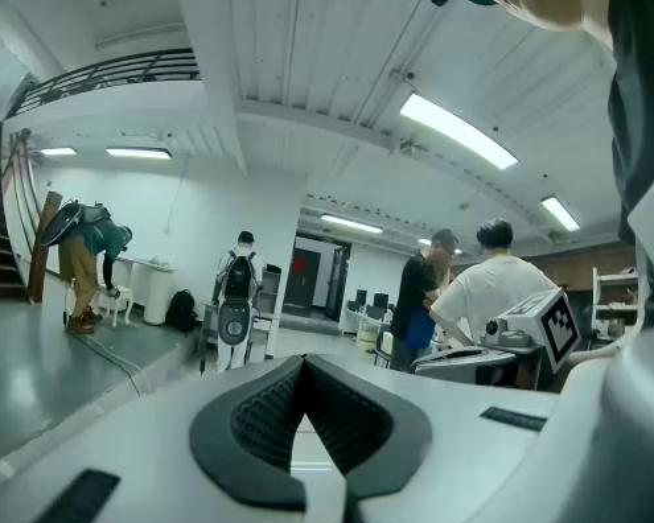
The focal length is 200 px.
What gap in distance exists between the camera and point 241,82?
143.3 centimetres

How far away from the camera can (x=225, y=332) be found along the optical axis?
1733 millimetres

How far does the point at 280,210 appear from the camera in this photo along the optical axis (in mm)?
3012

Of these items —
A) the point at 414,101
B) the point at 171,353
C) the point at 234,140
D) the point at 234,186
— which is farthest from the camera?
the point at 234,186

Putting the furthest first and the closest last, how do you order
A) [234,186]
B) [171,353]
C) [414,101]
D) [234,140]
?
[234,186], [234,140], [171,353], [414,101]

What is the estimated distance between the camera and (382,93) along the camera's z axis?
4.943ft

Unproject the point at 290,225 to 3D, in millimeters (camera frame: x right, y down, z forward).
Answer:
(-572, -573, 3042)

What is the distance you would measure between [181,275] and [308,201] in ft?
8.54

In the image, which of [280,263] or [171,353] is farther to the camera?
[280,263]

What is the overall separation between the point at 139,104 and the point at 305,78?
1969mm

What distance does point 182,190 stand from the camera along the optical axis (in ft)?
8.44

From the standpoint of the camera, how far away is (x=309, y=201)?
376.4 cm

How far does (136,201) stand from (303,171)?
112.11 inches

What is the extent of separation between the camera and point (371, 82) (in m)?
1.42

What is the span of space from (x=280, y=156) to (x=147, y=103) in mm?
1917

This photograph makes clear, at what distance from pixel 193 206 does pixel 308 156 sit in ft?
6.33

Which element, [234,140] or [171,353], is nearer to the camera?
[171,353]

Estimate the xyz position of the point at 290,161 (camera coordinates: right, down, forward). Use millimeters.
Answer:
(-535, -1532, 2811)

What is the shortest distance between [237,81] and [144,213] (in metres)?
2.49

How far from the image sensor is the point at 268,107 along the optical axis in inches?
66.30

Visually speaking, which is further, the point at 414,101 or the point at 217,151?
the point at 217,151

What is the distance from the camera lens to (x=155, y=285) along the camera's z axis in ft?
6.60

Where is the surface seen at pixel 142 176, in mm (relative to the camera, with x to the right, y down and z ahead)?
(-3068, -1466, 2344)
